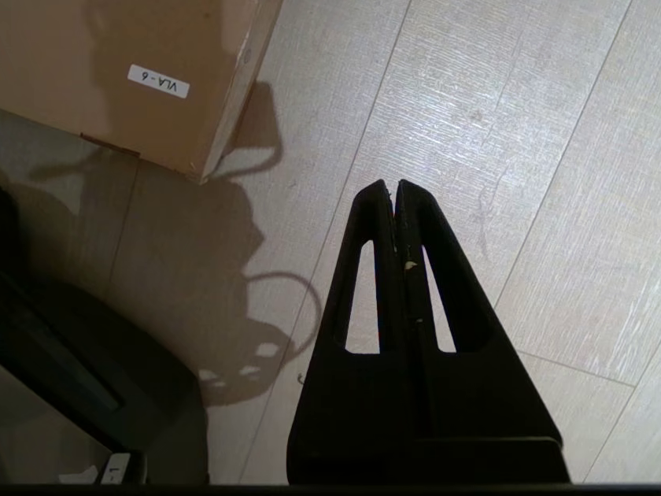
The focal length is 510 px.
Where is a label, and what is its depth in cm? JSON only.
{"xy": [159, 81], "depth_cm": 33.1}
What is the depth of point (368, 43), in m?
0.465
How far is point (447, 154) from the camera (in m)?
0.493
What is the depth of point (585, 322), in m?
0.545
